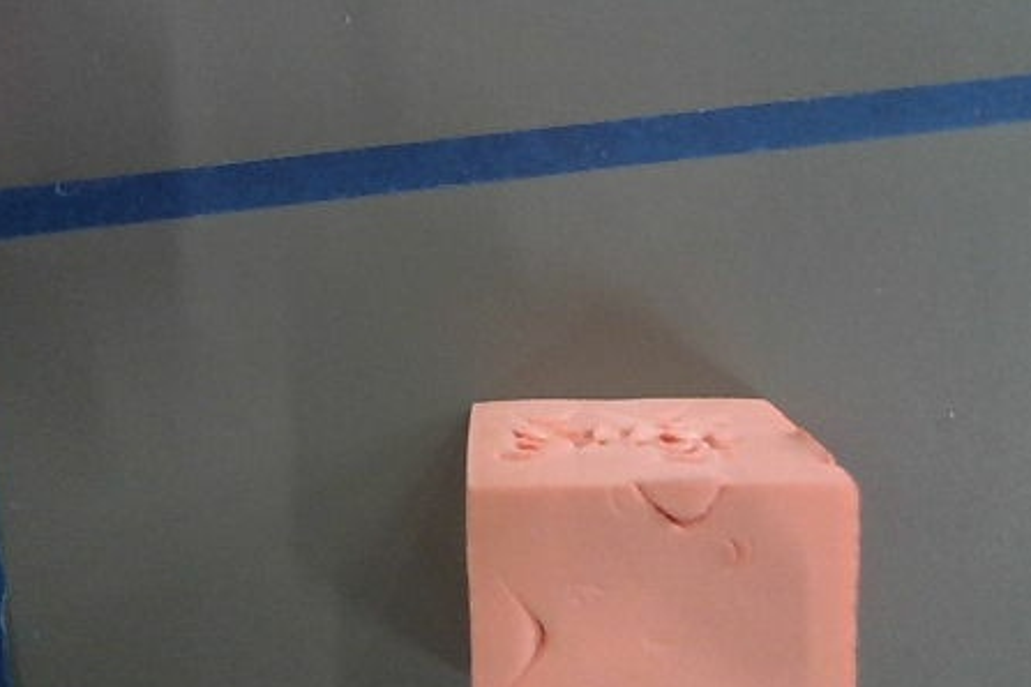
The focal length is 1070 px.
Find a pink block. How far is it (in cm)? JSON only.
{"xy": [667, 542], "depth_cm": 16.2}
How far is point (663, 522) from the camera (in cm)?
16.2
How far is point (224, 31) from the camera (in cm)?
21.3
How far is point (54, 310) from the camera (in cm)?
21.3
